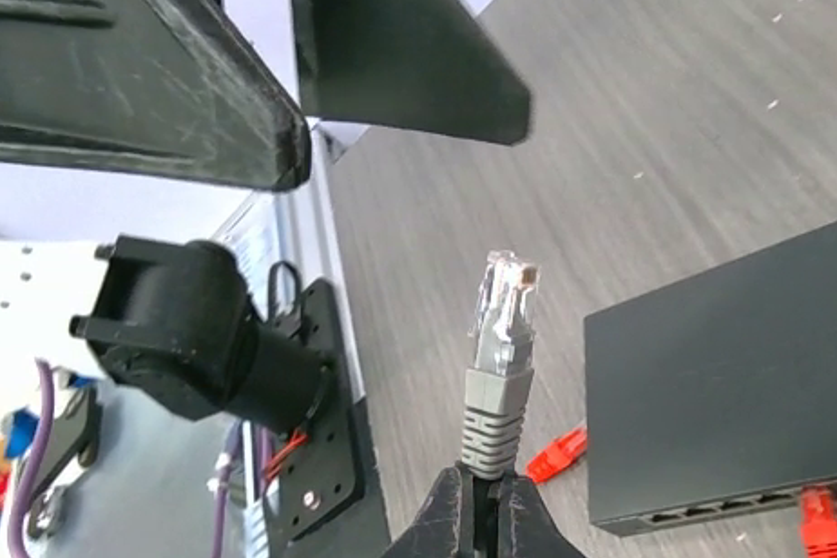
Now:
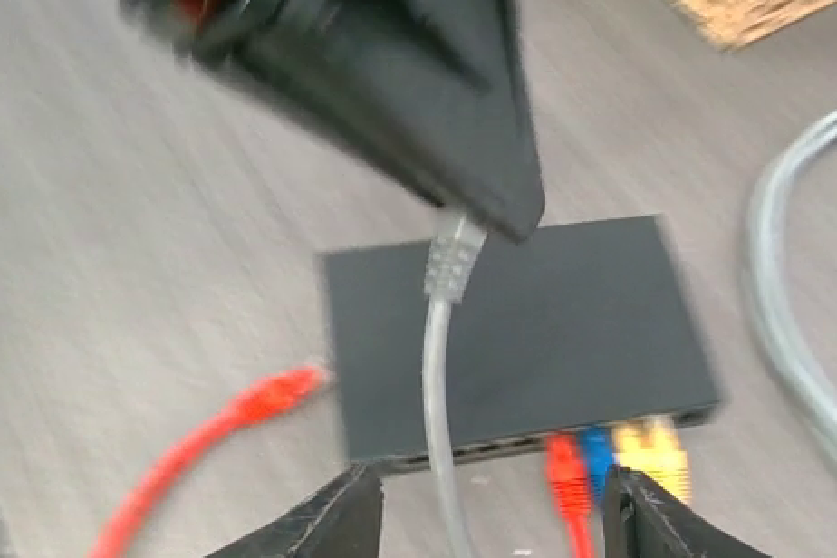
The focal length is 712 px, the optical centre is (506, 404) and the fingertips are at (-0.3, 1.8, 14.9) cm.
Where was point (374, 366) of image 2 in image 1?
[619, 426]
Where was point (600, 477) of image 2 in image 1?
out of view
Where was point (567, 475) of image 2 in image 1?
[823, 539]
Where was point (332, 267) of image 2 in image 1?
[588, 328]
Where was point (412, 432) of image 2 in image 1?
[656, 490]
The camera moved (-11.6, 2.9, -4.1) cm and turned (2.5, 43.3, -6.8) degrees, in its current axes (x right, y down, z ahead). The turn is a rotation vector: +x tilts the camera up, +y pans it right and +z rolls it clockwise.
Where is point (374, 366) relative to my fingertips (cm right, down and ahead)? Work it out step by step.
Match in image 1: (619, 426)
Lens distortion: small
Corrected for the turn = (619, 426) rotated by (-2.5, -43.3, 6.8) degrees = (15, 444)
Disparity in x = 15 - 374 = -359 px
Pixels from centre = 15 - 506 = -491 px
Depth = (focal length * move right - pixels from centre * move ahead) / disparity = (712 * (-11.6) - (-491) * (-4.1)) / (-359) = (-8259.2 - 2013.1) / (-359) = -10272.3 / (-359) = 28.6 cm
Right of the camera = (x - centre x) * depth / focal length = (374 - 506) * 28.6 / 712 = -5.3 cm
Down from the camera = (y - centre y) * depth / focal length = (366 - 404) * 28.6 / 712 = -1.5 cm
From the fingertips = (right, down, depth) - fingertips = (-5.3, -1.5, 28.6) - (-0.3, 1.8, 14.9) = (-5.0, -3.3, 13.7) cm
Between the fingers? no
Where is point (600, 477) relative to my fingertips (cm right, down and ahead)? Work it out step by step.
Match in image 1: out of view, so can't triangulate
Estimated depth: about 28.4 cm
Right of the camera = (x - centre x) * depth / focal length = (600 - 506) * 28.4 / 712 = 3.7 cm
Down from the camera = (y - centre y) * depth / focal length = (477 - 404) * 28.4 / 712 = 2.9 cm
From the fingertips = (right, down, depth) - fingertips = (3.7, 2.9, 28.4) - (-0.3, 1.8, 14.9) = (4.0, 1.1, 13.5) cm
Between the fingers? no
